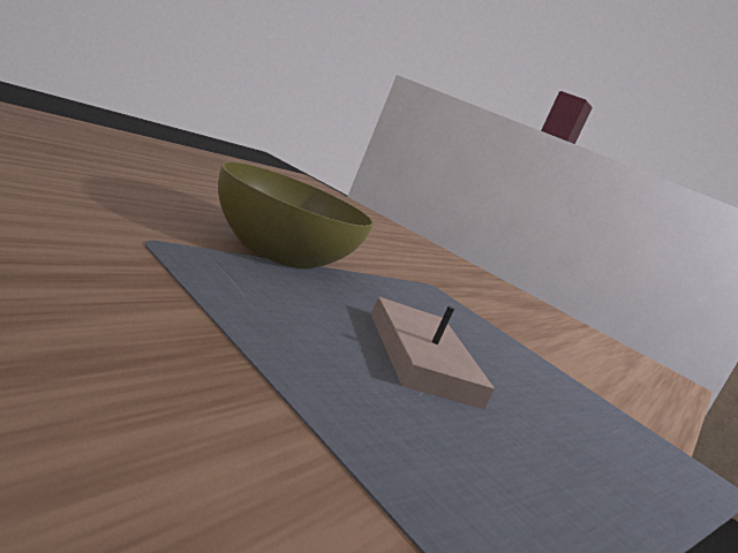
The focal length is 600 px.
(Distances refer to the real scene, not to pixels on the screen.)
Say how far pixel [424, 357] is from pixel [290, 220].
approximately 129 millimeters
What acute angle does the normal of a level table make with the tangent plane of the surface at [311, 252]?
approximately 35°
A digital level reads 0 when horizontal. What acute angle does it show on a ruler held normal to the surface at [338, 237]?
approximately 13°
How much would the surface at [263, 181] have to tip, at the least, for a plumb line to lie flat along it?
approximately 10°
